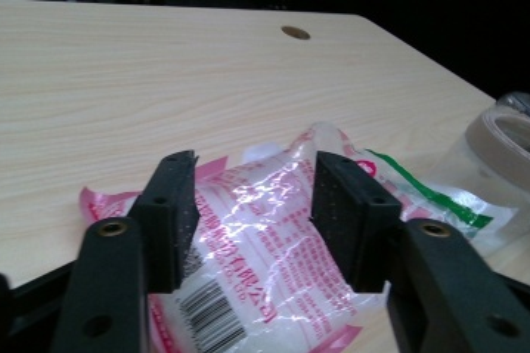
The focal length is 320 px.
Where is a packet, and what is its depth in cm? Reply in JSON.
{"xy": [263, 300], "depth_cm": 14.7}
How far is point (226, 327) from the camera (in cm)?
13.9
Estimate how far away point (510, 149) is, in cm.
21.5
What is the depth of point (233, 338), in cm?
13.7
